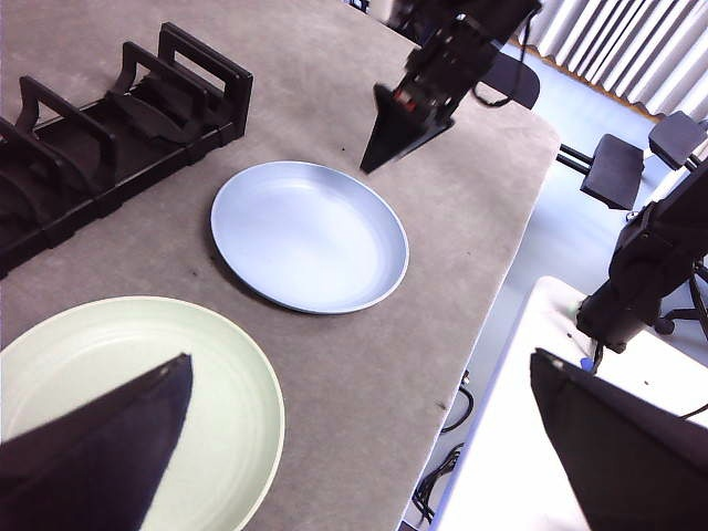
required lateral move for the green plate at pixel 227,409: Left
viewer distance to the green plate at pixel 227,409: 14.9 inches
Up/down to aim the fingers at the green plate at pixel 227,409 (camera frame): Down
